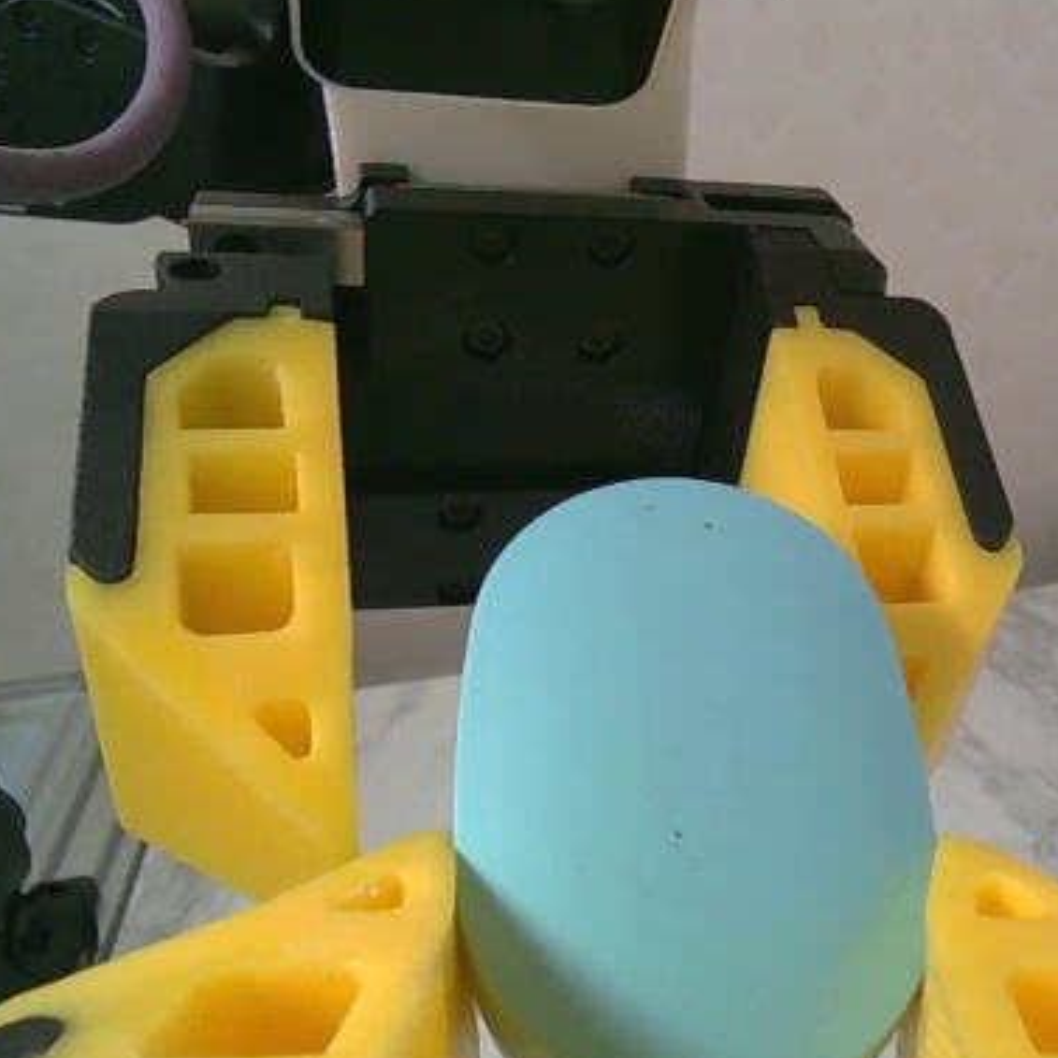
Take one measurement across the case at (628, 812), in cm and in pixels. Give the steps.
Physical span ≈ 3.9 cm
Edges: (456, 812), (930, 812)
Span in the image = 930 - 456 = 474 px
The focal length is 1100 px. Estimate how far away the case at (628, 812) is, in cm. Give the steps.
Distance = focal length × physical span / span in the image = 1100 × 3.9 / 474 = 9.1 cm
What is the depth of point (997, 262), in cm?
76.5
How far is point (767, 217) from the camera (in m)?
0.165
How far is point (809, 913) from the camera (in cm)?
8.4
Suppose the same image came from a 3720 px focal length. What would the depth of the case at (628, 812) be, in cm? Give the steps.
Distance = focal length × physical span / span in the image = 3720 × 3.9 / 474 = 30.6 cm
